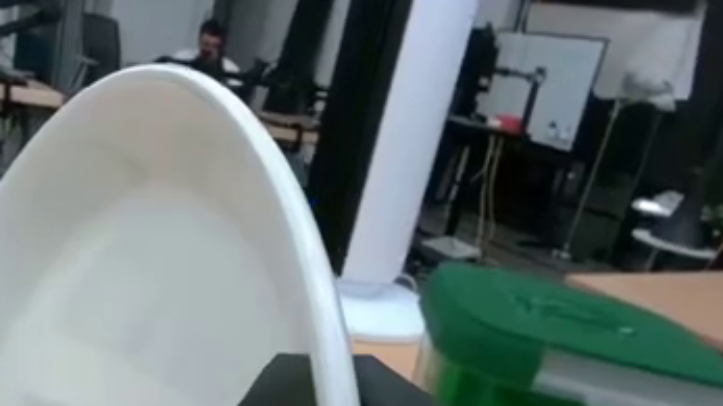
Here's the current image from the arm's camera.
**What depth does the camera see pixel x=511, y=398 at?**
From the viewpoint of this photo, pixel x=511, y=398 is 37 cm away.

**Let me check the distance from pixel x=73, y=184 to pixel x=361, y=163.**
The real-world distance between pixel x=73, y=184 and pixel x=361, y=163 is approximately 72 cm.

**Report the point-to-point distance between pixel x=511, y=398 and pixel x=361, y=375.**
The 3D distance between pixel x=511, y=398 and pixel x=361, y=375 comes to 30 cm.

**Range to pixel x=73, y=184?**
Seen from the camera, pixel x=73, y=184 lies at a depth of 19 cm.

**Which of pixel x=361, y=163 and pixel x=361, y=375 is the camera farther from?**
For pixel x=361, y=163 versus pixel x=361, y=375, the deeper object is pixel x=361, y=163.

**Which of these is closer to the viewer: pixel x=469, y=305 or pixel x=499, y=103?**
Of the two, pixel x=469, y=305 and pixel x=499, y=103, the one nearest the camera is pixel x=469, y=305.

**Distance of pixel x=1, y=211 from the lens?**
The camera is separated from pixel x=1, y=211 by 20 cm.

**Can you estimate how far pixel x=499, y=103 is from pixel x=469, y=305?**
The Euclidean distance from pixel x=469, y=305 to pixel x=499, y=103 measures 382 cm.

